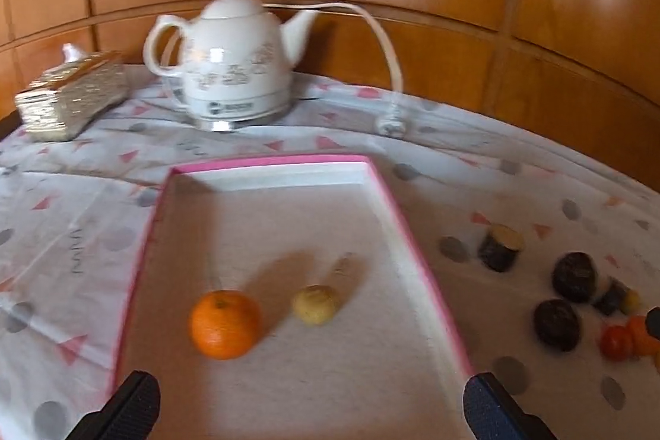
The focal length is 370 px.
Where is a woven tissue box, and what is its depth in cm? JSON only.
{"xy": [71, 97], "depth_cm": 41.6}
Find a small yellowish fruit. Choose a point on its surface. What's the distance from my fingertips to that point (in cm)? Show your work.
Where the fingertips would meet: at (310, 360), depth ≈ 13.1 cm
Small yellowish fruit: at (316, 304), depth ≈ 22.1 cm
Ahead = object depth − fingertip depth = 22.1 − 13.1 = 9.0 cm
Right of the fingertips ≈ 0.3 cm
Down from the fingertips ≈ -1.1 cm
Distance = √(ahead² + right² + down²) = √(9.0² + 0.3² + (-1.1)²) = 9.1 cm
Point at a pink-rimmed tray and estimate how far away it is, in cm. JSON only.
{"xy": [273, 162], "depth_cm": 32.6}
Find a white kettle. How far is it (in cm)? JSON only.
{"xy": [237, 61], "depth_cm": 37.8}
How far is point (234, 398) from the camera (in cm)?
19.2
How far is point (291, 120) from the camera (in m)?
0.455
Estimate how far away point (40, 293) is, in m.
0.237
